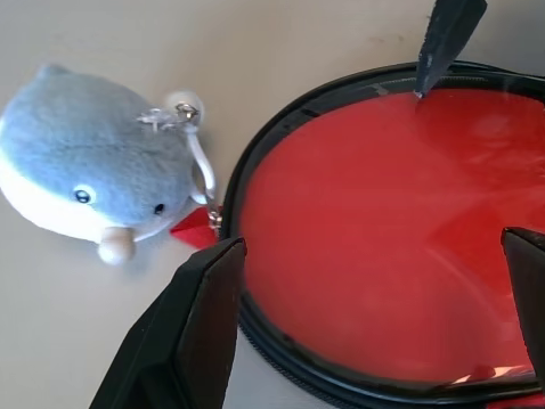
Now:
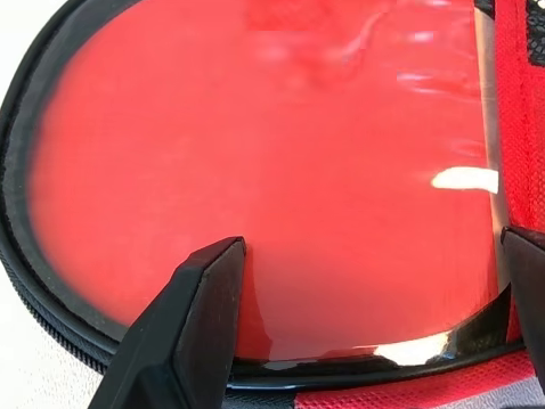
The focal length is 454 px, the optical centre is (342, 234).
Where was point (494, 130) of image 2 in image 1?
out of view
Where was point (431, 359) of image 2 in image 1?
out of view
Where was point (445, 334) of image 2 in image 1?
out of view
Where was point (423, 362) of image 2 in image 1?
out of view
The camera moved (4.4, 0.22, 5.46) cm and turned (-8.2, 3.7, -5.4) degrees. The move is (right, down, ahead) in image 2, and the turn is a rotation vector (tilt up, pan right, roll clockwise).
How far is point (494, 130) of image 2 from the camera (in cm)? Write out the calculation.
In image 1: out of view, so can't triangulate
Depth by eye ≈ 13.1 cm
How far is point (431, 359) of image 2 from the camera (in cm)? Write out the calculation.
In image 1: out of view, so can't triangulate
Depth by eye ≈ 10.5 cm
